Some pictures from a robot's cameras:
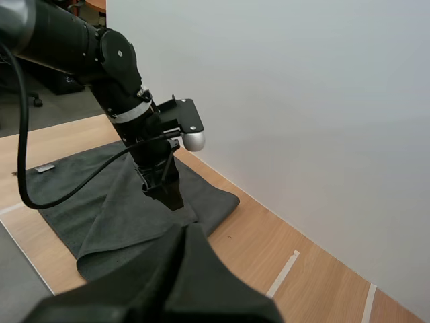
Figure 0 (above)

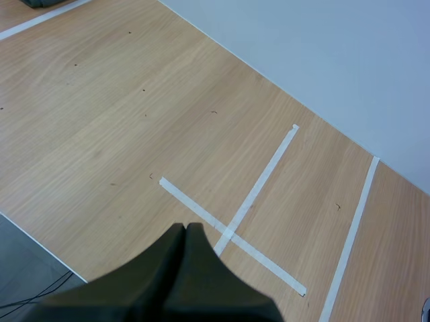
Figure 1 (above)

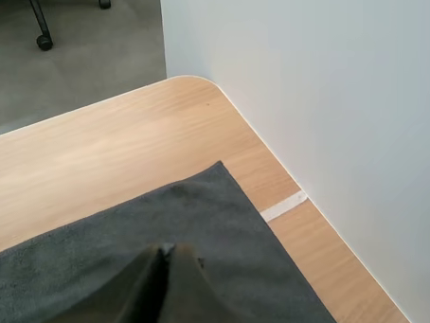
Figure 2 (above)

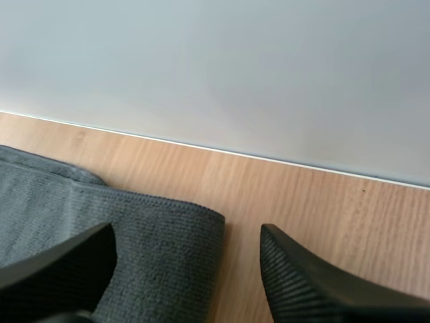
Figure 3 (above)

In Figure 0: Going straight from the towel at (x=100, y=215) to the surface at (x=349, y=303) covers 0.515 metres.
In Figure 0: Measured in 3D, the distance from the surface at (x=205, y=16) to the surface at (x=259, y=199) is 0.444 metres.
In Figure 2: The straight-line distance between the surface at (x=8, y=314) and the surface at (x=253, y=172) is 0.253 metres.
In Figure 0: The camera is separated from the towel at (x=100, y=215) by 0.505 metres.
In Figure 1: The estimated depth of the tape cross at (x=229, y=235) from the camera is 0.350 metres.
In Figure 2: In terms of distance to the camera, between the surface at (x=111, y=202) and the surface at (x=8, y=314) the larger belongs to the surface at (x=111, y=202).
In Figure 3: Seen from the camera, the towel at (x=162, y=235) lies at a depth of 0.129 metres.
